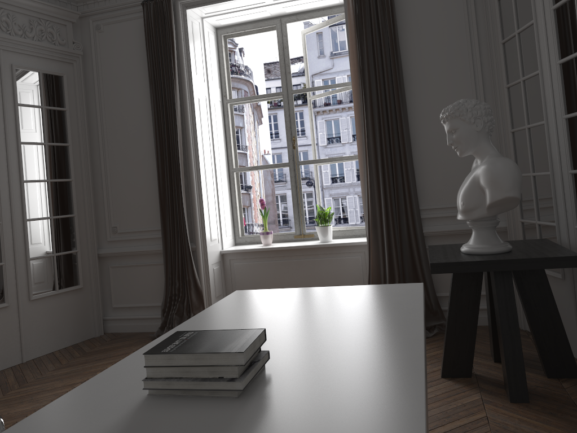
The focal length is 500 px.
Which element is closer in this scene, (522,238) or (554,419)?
(554,419)

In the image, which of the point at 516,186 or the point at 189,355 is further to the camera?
the point at 516,186

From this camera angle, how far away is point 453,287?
10.0 feet

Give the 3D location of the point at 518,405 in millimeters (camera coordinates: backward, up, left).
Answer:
(-2675, -973, -1191)

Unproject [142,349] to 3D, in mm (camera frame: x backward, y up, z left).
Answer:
(-1656, -427, 473)

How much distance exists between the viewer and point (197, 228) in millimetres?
4626

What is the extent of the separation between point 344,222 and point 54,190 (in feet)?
14.9

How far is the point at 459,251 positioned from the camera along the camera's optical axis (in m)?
3.08

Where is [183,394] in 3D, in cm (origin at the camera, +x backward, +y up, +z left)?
(-124, -43, 25)

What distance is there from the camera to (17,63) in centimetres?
425

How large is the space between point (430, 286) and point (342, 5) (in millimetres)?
2841

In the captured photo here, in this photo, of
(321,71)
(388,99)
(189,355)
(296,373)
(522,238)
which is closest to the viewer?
(189,355)

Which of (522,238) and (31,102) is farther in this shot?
(31,102)

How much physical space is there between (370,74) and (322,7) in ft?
4.26

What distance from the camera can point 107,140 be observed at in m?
4.87

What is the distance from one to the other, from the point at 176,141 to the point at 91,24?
154 cm

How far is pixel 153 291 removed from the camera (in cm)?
484

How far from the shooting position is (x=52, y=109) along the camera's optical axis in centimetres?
452

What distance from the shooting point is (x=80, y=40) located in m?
4.86

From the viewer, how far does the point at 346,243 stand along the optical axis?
4.63 meters

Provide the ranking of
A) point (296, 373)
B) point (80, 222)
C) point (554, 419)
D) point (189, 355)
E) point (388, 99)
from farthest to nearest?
point (80, 222) → point (388, 99) → point (554, 419) → point (296, 373) → point (189, 355)

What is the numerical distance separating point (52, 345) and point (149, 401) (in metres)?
3.75

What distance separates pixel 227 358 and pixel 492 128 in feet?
7.68
